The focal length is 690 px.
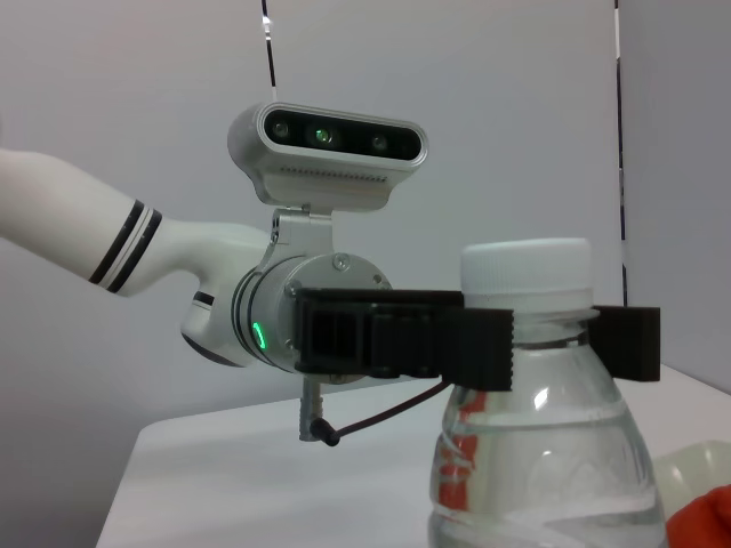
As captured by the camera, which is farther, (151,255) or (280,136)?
(151,255)

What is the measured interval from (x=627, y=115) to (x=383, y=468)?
514 mm

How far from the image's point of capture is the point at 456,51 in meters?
0.80

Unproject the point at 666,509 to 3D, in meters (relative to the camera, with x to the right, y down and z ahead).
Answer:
(0.185, 0.148, 0.441)

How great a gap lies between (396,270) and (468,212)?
0.11 meters

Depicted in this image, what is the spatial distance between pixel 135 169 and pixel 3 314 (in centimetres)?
20.6

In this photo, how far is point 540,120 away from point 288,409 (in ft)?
1.47

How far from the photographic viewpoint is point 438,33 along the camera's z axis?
0.79 metres

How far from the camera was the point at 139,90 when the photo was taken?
2.457 feet

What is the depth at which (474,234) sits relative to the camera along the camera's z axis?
836 mm

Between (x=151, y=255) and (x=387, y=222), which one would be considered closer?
(x=151, y=255)

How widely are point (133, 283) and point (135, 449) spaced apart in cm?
35.8

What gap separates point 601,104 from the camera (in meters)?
0.84

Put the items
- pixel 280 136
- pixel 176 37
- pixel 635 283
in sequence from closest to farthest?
pixel 280 136
pixel 176 37
pixel 635 283

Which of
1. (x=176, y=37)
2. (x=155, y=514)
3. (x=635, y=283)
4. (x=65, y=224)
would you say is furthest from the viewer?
(x=635, y=283)

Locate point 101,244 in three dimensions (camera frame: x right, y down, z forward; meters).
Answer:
(-0.153, -0.017, 0.393)

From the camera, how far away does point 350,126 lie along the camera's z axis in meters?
0.31

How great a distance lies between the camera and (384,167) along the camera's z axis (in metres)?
0.32

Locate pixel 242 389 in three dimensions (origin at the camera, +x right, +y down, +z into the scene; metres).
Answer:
(-0.153, 0.134, 0.812)

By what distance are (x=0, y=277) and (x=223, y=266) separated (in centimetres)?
43.9

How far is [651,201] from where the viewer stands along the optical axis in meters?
0.80

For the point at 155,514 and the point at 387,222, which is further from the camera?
the point at 387,222

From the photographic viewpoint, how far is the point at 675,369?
79.0 centimetres
